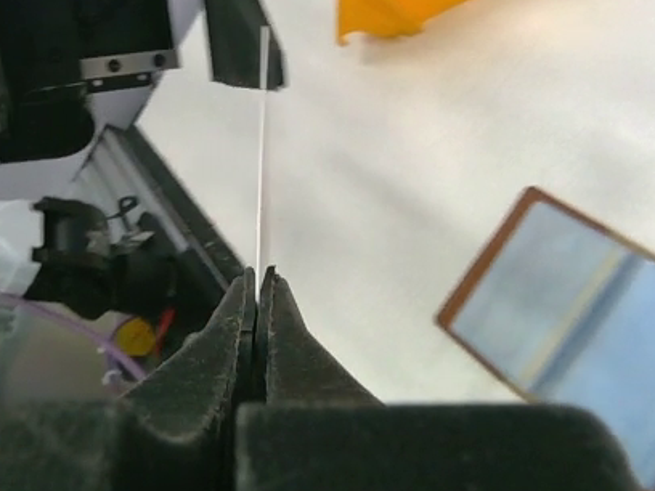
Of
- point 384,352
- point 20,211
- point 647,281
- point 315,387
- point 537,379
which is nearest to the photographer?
point 315,387

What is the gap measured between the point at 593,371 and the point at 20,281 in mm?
406

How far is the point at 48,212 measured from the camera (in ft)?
1.646

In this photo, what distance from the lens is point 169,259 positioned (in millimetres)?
600

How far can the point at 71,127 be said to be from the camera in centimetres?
36.9

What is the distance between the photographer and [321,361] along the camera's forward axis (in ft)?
0.310

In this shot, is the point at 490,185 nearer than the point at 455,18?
Yes

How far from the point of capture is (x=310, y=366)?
0.092m

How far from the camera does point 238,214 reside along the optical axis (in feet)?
1.870

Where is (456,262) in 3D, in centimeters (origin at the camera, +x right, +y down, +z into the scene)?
(8.2, 1.0, 41.1)

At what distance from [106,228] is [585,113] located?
1.277 ft

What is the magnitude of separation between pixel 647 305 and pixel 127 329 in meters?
0.471

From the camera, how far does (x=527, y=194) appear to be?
0.388m

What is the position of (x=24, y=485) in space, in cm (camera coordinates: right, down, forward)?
(-1.5, 1.2, 3.2)

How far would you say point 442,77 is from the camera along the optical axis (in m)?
0.453

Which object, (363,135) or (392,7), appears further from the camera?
(363,135)

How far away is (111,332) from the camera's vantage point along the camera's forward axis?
0.654 meters

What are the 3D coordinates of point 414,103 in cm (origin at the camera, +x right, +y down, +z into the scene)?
(6.4, -10.5, 46.5)

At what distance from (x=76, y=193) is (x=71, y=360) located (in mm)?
224

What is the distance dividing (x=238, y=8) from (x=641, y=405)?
26.1 cm

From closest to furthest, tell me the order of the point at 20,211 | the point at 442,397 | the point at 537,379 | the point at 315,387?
the point at 315,387 < the point at 537,379 < the point at 442,397 < the point at 20,211

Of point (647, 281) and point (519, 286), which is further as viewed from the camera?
point (519, 286)

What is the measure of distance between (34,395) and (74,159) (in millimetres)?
297
